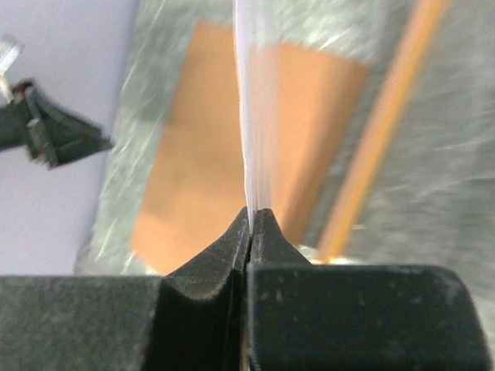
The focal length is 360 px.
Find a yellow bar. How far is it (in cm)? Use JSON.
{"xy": [388, 108], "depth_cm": 39.2}
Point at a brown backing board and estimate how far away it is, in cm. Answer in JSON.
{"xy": [195, 196], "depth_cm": 55.3}
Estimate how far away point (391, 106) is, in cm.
39.1
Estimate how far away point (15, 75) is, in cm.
55.8
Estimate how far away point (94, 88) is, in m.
0.658
